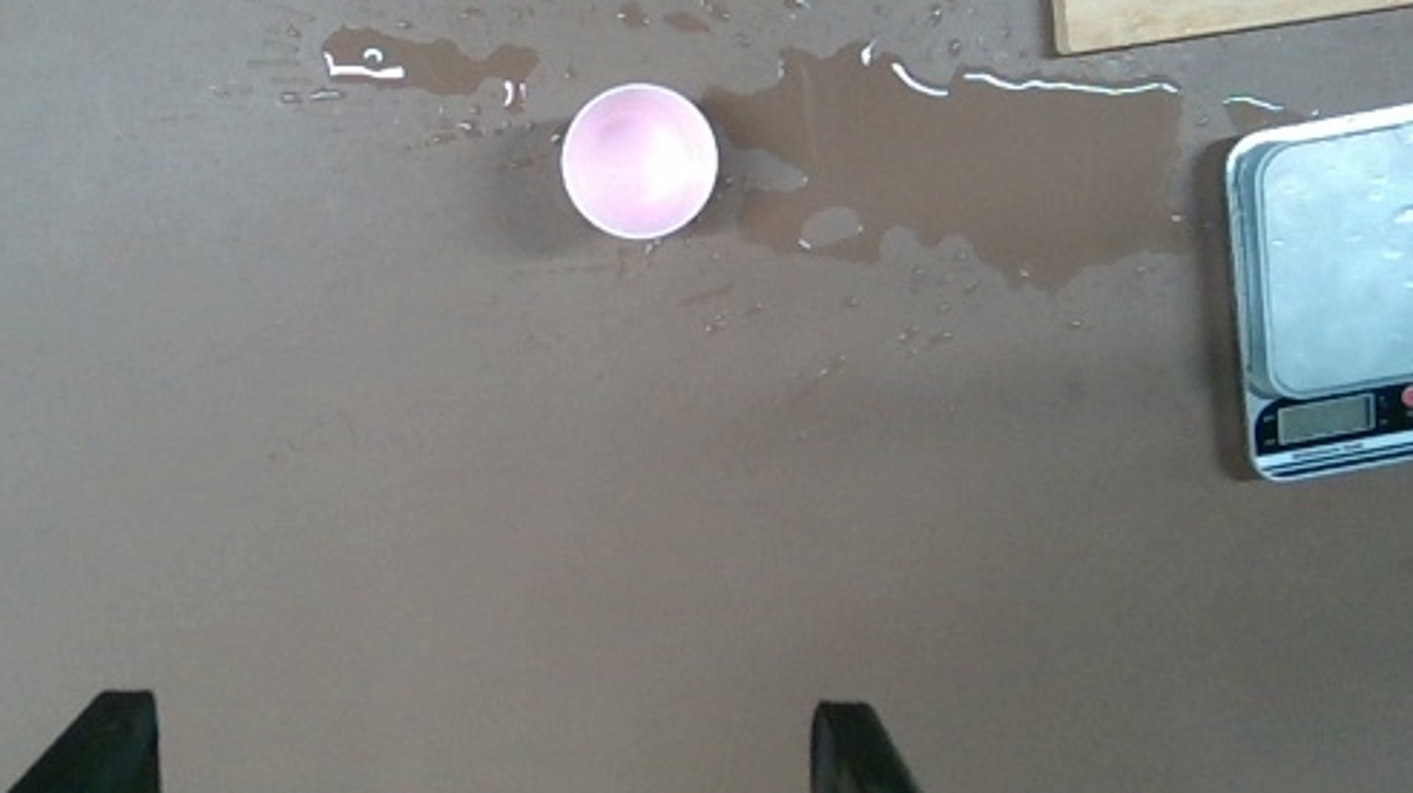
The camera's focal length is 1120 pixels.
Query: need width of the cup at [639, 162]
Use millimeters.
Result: About 78 mm.
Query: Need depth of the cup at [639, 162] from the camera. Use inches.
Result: About 22.4 in from the camera.
